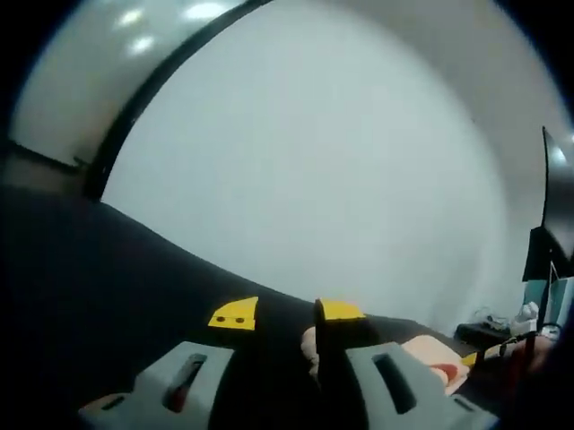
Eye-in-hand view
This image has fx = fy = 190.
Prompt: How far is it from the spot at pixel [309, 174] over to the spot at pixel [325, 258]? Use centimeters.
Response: approx 23.5 cm

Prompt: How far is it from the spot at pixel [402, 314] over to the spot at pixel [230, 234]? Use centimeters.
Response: approx 69.5 cm

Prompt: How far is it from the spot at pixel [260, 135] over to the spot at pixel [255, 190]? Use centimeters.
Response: approx 15.4 cm

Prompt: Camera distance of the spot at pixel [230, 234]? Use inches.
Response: The spot at pixel [230, 234] sits about 18.0 in away.

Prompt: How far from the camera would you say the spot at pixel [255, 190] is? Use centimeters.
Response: It's about 47.5 cm away.

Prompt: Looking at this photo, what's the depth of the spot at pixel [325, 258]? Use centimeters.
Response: It's about 51.1 cm away.

